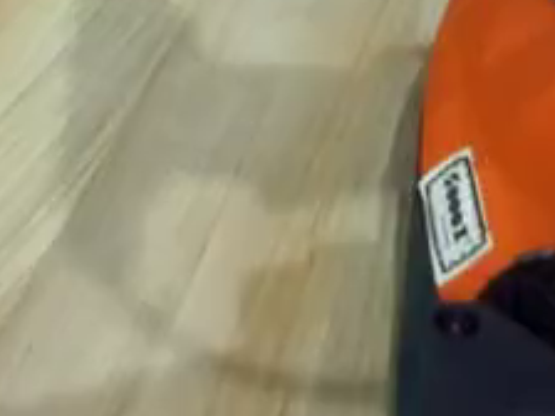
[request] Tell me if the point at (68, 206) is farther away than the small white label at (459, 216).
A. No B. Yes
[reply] B
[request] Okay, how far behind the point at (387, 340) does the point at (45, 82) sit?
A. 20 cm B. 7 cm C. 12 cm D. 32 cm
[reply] B
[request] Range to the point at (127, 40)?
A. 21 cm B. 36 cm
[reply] B
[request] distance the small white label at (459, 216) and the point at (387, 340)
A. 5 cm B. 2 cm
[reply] A
